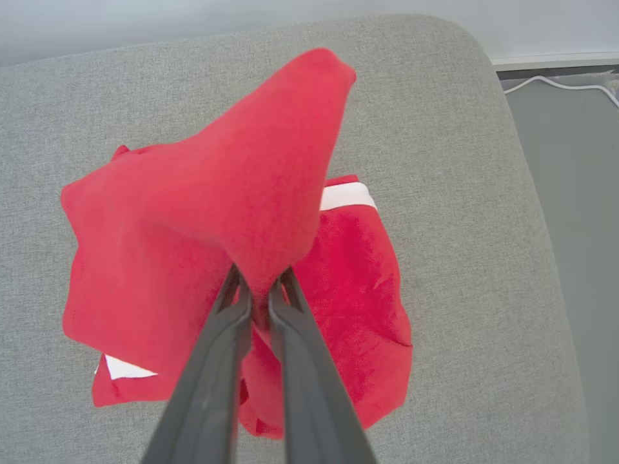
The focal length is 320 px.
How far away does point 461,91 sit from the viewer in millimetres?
316

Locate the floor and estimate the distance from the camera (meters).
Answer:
(600, 193), 0.741 meters

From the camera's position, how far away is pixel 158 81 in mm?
266

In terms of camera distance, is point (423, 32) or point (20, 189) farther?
point (423, 32)

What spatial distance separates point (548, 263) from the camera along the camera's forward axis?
0.984 ft

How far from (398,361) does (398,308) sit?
34 mm

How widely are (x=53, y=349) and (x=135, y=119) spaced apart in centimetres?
19.0

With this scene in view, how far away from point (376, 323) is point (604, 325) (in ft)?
2.354

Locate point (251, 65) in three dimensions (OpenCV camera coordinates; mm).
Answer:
(-53, -152, 283)

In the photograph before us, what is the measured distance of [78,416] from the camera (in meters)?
0.204

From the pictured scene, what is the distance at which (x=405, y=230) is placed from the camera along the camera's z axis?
269 mm

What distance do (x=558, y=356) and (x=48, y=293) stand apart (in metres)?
0.410

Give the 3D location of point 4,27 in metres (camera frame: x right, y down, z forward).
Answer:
(-0.380, -0.259, 0.338)

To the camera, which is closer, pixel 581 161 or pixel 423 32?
pixel 423 32

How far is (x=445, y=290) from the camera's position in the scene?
271mm

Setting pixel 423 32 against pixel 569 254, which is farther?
pixel 569 254

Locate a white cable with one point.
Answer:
[588,87]

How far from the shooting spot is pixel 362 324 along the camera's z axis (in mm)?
216

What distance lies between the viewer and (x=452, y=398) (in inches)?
10.19
